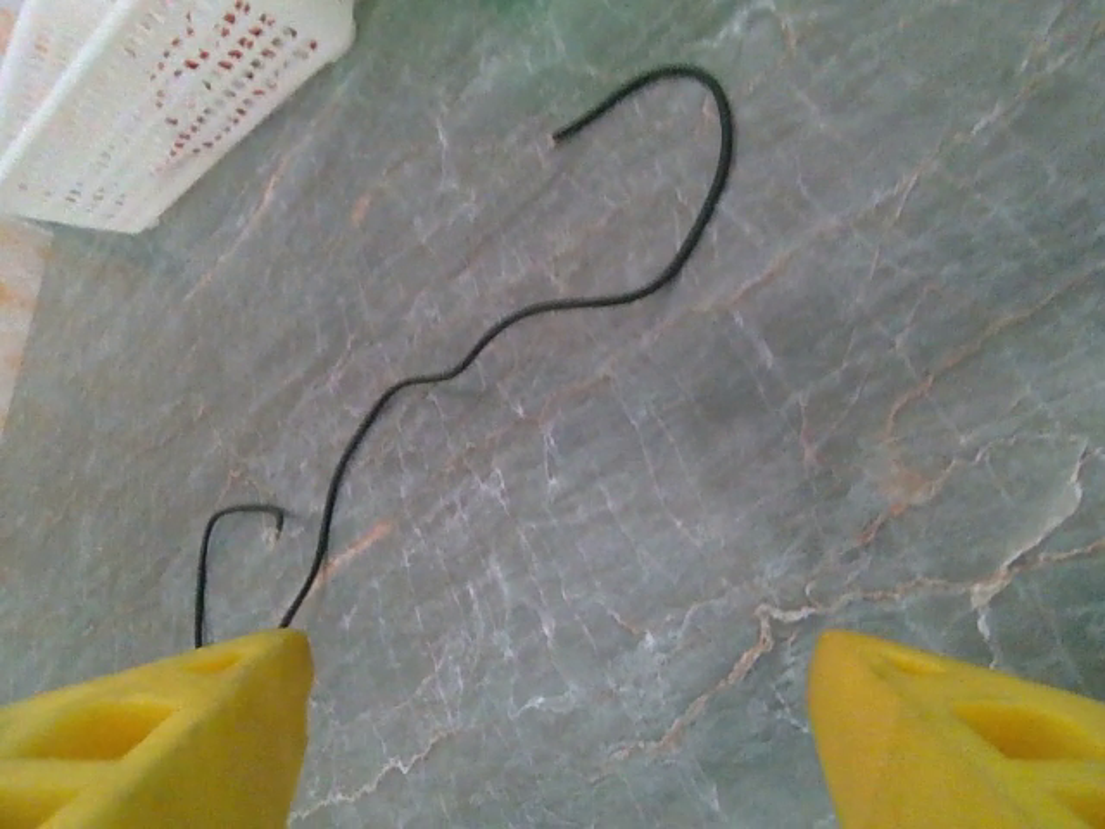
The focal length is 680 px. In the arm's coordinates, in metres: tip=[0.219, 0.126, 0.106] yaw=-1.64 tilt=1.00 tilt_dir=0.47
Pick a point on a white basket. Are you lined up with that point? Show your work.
White basket: pixel (125, 94)
Spot straight below the gripper: (801, 659)
Error right in the picture ≈ -0.313 m
Error up in the picture ≈ 0.299 m
Picture right, in the arm's axes = (cos(yaw), sin(yaw)) = (cos(-1.64), sin(-1.64)) = (-0.069, -0.998)
Picture up, in the arm's axes = (-sin(yaw), cos(yaw)) = (0.998, -0.069)
Move = error right × picture right + error up × picture up = -0.313 × (-0.069, -0.998) + 0.299 × (0.998, -0.069) = (0.320, 0.292) m
New position = tip + move = (0.219, 0.126) + (0.320, 0.292) = (0.539, 0.418) m
Distance to move = √(0.320² + 0.292²) = 0.433 m
Lined up (within 0.02 m)? 0.433 ≥ 0.02, so no
